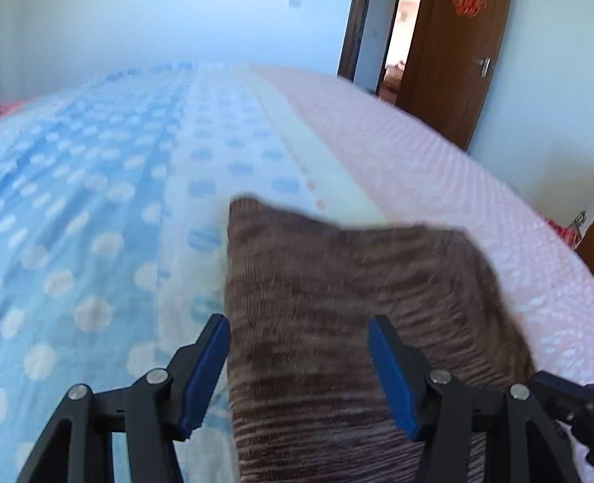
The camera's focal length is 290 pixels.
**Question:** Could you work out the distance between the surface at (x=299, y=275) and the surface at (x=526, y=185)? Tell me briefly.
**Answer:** That's roughly 206.6 centimeters.

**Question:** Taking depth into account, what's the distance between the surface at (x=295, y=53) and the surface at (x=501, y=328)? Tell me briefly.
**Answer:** It comes to 217.7 centimeters.

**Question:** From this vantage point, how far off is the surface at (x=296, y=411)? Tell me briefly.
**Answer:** About 11.0 centimeters.

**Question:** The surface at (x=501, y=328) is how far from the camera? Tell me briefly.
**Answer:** The depth is 16.2 centimeters.

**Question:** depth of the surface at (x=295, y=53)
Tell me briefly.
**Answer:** I'd estimate 178.6 centimeters.

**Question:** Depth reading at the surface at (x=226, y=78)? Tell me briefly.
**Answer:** It's 73.5 centimeters away.

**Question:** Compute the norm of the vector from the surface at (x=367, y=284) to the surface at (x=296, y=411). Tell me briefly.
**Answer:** About 9.6 centimeters apart.

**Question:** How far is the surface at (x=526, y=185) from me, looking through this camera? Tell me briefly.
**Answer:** Maybe 146.5 centimeters.

